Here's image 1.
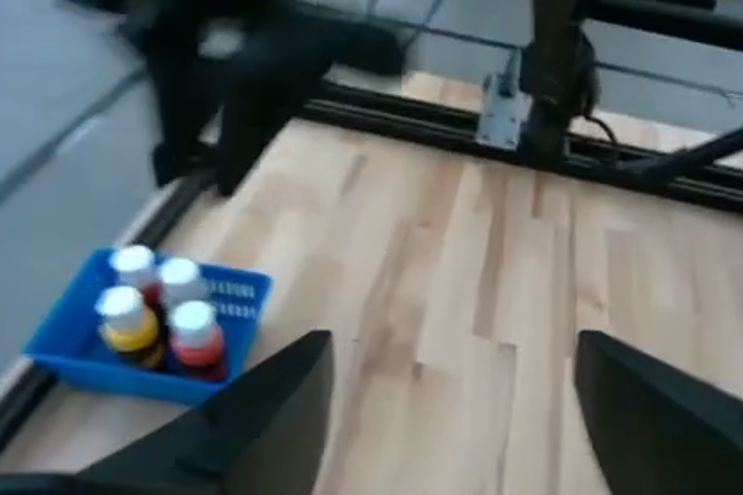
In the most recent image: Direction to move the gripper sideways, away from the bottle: right.
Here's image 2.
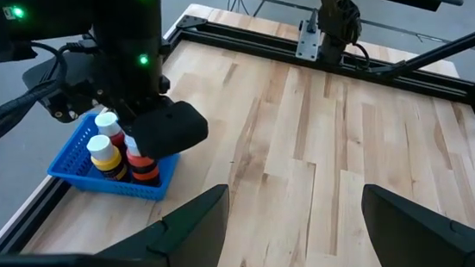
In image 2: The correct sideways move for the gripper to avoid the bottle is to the right.
